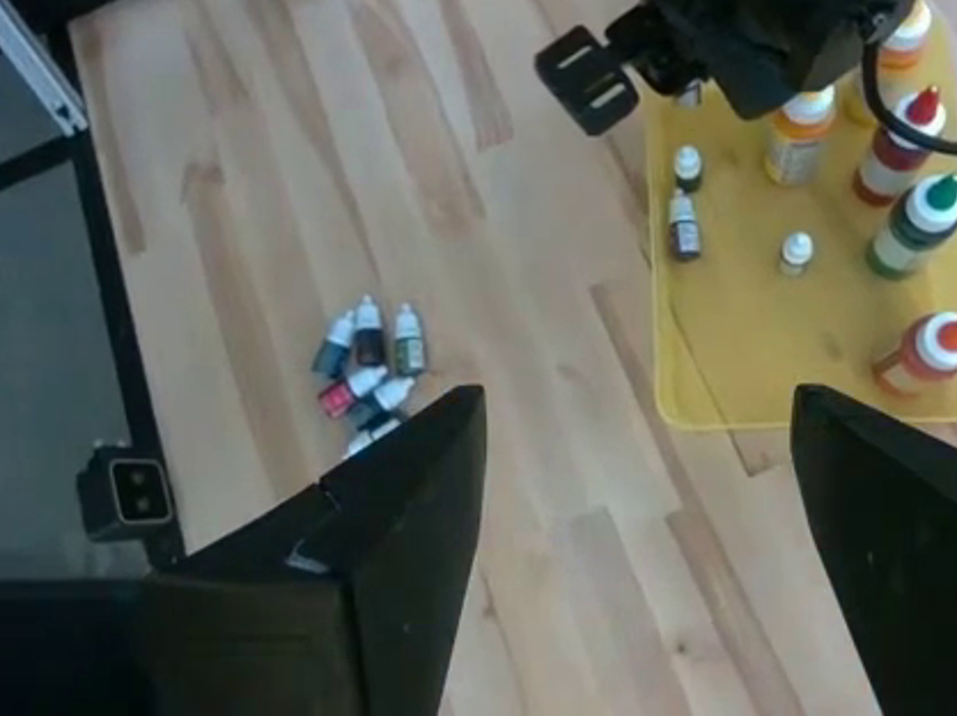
Right now, the white cap at pixel x=813, y=109 is 36 centimeters from the gripper tips.
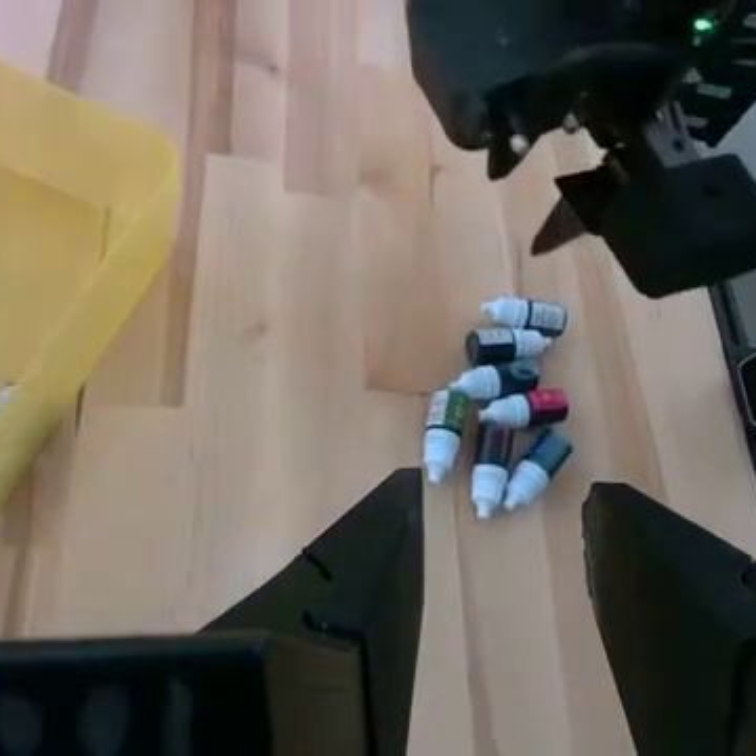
Right now, the yellow tray at pixel x=9, y=244 is 33 centimeters from the gripper tips.
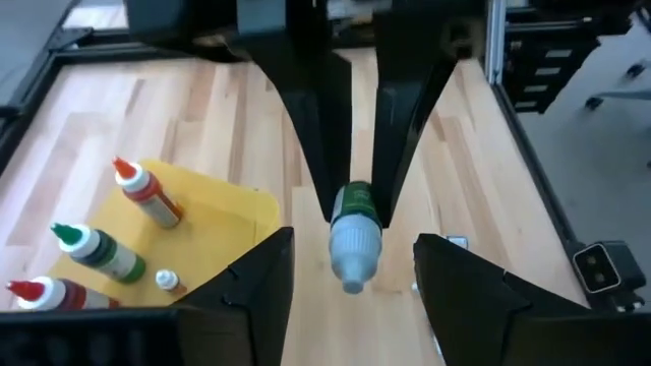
Right now, the yellow tray at pixel x=231, y=218 is 33 centimeters from the gripper tips.
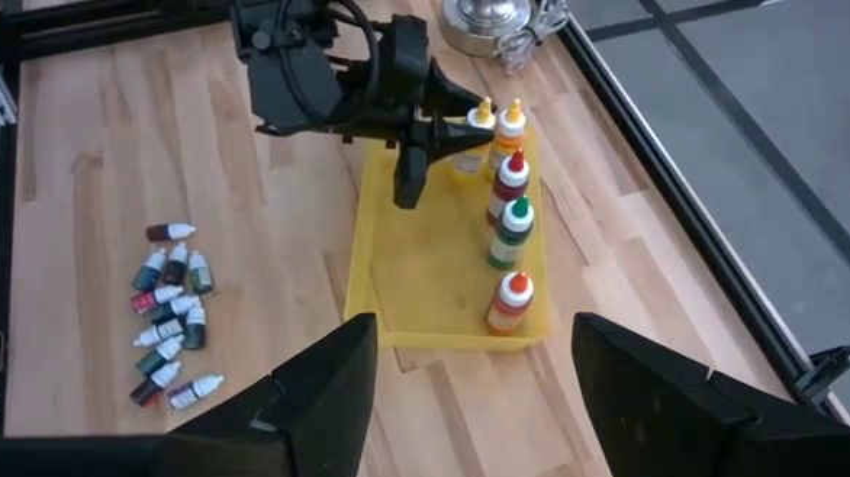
Right now, the yellow tray at pixel x=424, y=277 is 40 centimeters from the gripper tips.
